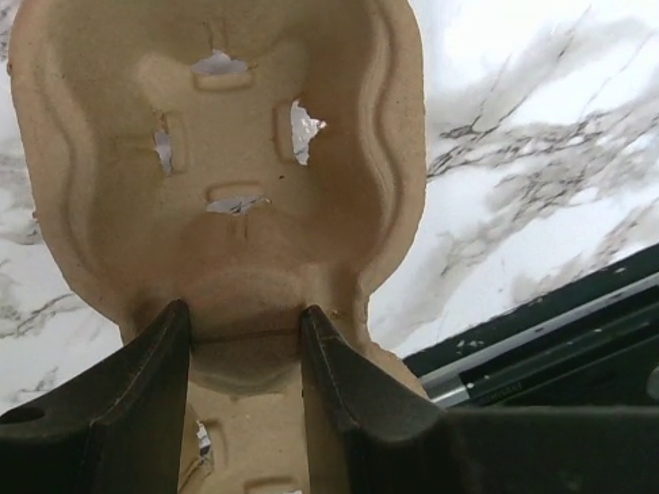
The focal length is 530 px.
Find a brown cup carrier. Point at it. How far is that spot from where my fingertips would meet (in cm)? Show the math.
Where the fingertips would meet: at (247, 318), depth ≈ 14.9 cm
Brown cup carrier: at (172, 41), depth ≈ 15.5 cm
Ahead = object depth - fingertip depth = 15.5 - 14.9 = 0.6 cm
Right of the fingertips ≈ -2.2 cm
Down from the fingertips ≈ -8.1 cm
Total distance = √(ahead² + right² + down²) = √(0.6² + (-2.2)² + (-8.1)²) = 8.4 cm
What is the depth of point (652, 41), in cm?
21.2
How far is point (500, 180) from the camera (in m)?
0.236
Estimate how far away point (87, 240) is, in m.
0.143
